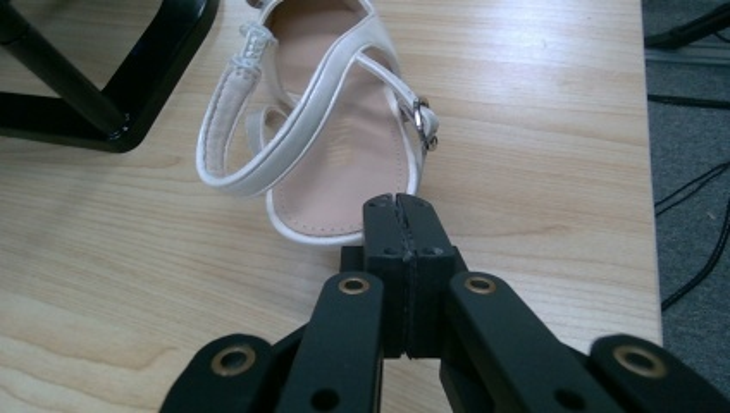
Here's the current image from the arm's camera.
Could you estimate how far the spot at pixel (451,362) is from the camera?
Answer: 0.078 m or so.
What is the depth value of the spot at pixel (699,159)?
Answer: It's about 0.891 m away.
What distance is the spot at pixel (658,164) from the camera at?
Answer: It's about 0.900 m away.
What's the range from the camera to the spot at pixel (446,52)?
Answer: About 0.232 m from the camera.
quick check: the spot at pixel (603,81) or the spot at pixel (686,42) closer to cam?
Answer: The spot at pixel (603,81) is the nearer one.
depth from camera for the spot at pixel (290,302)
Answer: It's 0.173 m away.
